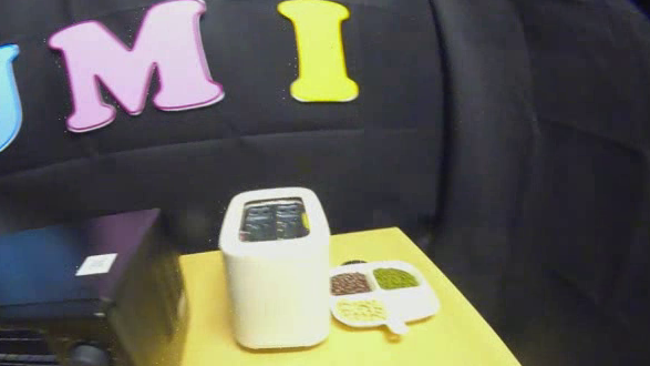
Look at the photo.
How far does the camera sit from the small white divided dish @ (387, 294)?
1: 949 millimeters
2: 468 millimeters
2
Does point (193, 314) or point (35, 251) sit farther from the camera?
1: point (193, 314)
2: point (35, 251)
1
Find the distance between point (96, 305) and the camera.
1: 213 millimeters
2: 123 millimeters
1
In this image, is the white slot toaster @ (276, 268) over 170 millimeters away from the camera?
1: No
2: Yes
2
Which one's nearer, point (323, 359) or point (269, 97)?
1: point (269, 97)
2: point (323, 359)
2
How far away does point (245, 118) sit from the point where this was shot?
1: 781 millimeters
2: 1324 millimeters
1
